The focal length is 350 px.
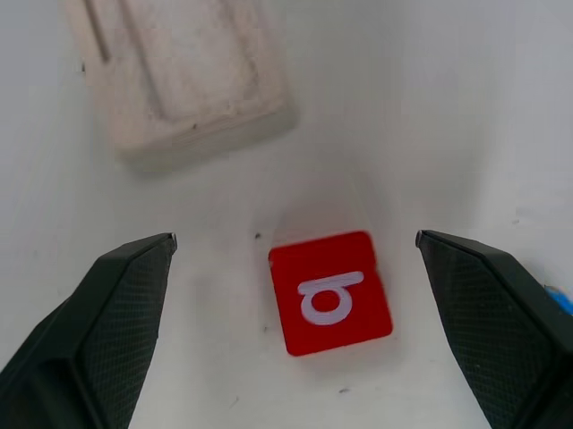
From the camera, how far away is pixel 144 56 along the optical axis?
0.115m

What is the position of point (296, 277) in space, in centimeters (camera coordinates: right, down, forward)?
(0.5, 2.0, 10.9)

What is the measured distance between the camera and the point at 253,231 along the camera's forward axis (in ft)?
0.399

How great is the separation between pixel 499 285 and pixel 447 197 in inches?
2.58

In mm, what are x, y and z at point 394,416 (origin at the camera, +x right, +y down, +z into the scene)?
(35, 64, 110)

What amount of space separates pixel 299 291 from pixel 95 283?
5.9 cm

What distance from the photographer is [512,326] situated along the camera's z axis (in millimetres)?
63

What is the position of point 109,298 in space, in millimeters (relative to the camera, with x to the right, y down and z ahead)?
(-31, 15, 64)

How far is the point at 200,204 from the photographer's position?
12.2 cm

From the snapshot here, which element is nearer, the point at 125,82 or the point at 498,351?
the point at 498,351

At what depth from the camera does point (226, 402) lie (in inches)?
4.40

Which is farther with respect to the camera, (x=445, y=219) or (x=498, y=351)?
(x=445, y=219)

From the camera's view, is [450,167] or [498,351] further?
[450,167]

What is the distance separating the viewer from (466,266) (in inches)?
3.05

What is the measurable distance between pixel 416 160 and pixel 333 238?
4.5cm

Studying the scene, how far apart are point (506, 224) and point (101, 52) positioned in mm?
150

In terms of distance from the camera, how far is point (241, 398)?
0.368 ft

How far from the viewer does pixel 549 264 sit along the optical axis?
12.3cm

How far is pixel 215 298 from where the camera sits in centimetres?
11.7

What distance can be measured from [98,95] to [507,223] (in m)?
0.148
